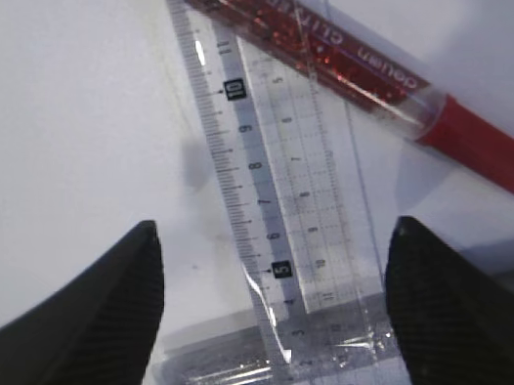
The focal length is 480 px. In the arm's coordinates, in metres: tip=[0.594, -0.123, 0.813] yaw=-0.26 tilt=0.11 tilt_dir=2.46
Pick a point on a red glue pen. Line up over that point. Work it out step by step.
Red glue pen: pixel (353, 63)
Where the gripper would land: (274, 225)
Gap right in the image ≈ 0.018 m
Gap up in the image ≈ 0.042 m
Image right, in the arm's axes = (cos(yaw), sin(yaw)) = (cos(-0.26), sin(-0.26)) = (0.966, -0.257)
Image up, in the arm's axes = (-sin(yaw), cos(yaw)) = (0.257, 0.966)
Move = gap right × image right + gap up × image up = 0.018 × (0.966, -0.257) + 0.042 × (0.257, 0.966) = (0.028, 0.036) m
Goal = tip + move = (0.594, -0.123) + (0.028, 0.036) = (0.622, -0.087) m
Length of the move = √(0.028² + 0.036²) = 0.046 m
Already lined up (within 0.02 m)? 0.046 ≥ 0.02, so no
